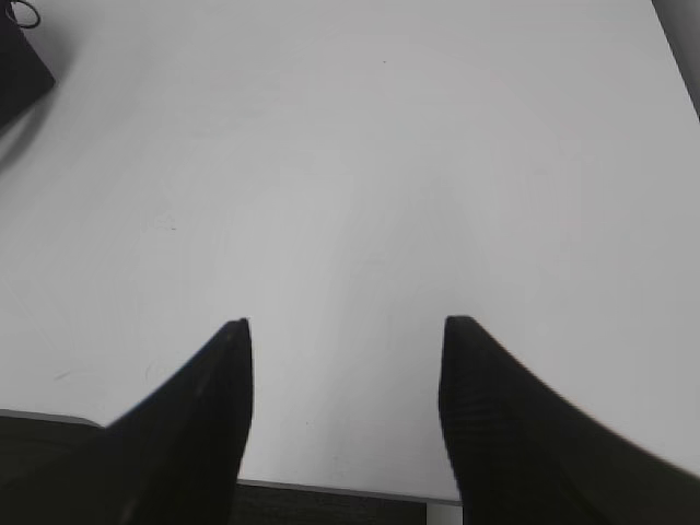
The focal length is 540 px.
Compute the depth of pixel (634, 290) in camera coordinates.
1: 38.3 centimetres
2: 57.6 centimetres
3: 86.7 centimetres
4: 25.4 centimetres
Answer: 1
The lunch bag seen at (20, 55) and pixel (18, 225): distance?
1: 14.9 centimetres
2: 24.9 centimetres
3: 41.6 centimetres
Answer: 1
From where the camera sits, does the lunch bag seen at (20, 55) lie nearer than pixel (191, 398)?
1: No
2: Yes
Answer: 1
